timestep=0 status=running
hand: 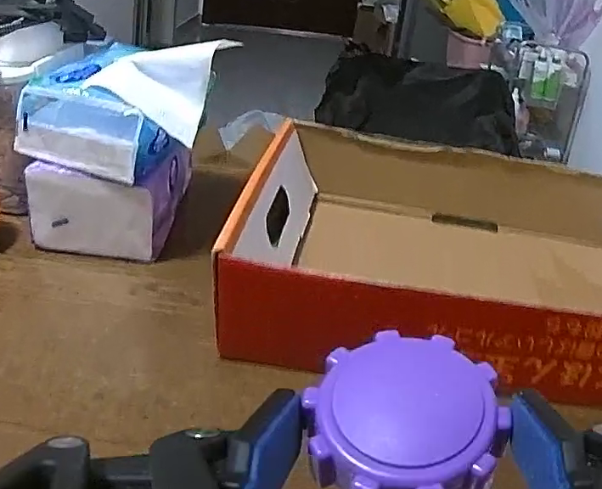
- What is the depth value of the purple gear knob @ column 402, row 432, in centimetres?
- 13.7 cm
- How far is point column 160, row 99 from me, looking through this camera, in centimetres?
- 43.0 cm
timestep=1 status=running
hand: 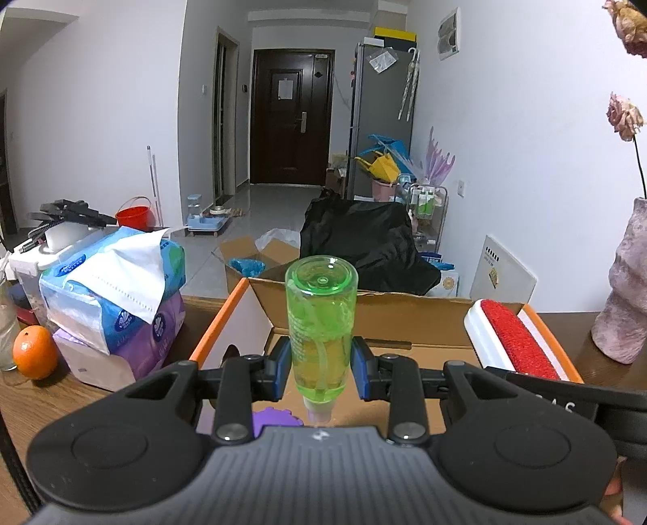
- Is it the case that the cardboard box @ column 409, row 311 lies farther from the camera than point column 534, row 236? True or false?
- false
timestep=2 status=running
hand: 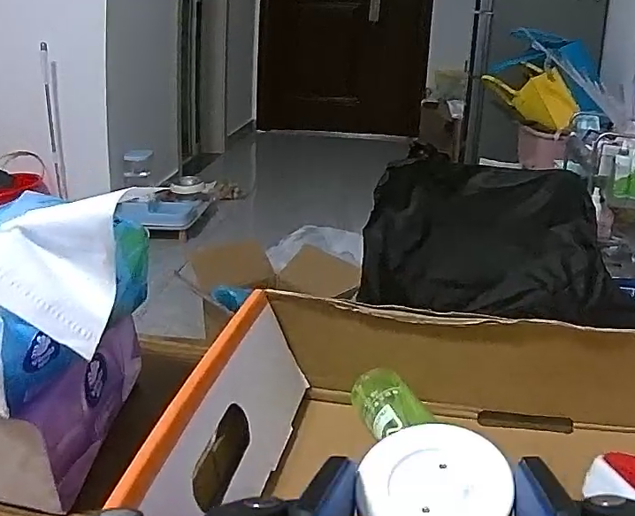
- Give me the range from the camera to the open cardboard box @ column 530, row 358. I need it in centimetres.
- 35.4 cm
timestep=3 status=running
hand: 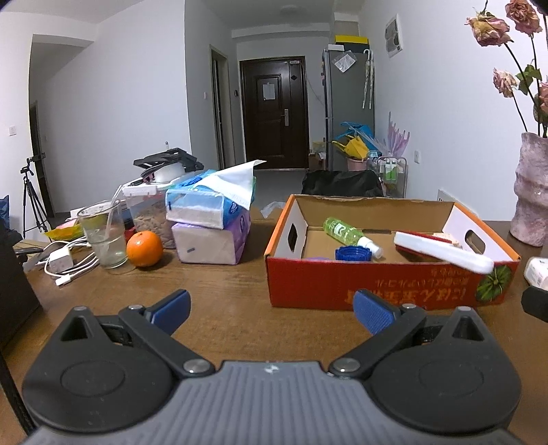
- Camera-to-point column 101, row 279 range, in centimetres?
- 34.8 cm
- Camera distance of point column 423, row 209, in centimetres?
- 41.5 cm
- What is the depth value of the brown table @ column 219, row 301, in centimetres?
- 30.3 cm
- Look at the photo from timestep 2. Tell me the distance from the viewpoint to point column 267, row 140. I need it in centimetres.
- 428.7 cm
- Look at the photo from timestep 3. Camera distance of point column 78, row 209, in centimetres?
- 46.0 cm
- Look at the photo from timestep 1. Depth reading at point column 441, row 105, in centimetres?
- 172.2 cm
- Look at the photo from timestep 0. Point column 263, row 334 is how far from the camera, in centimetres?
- 34.6 cm
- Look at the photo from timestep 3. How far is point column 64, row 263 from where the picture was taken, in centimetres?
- 35.6 cm
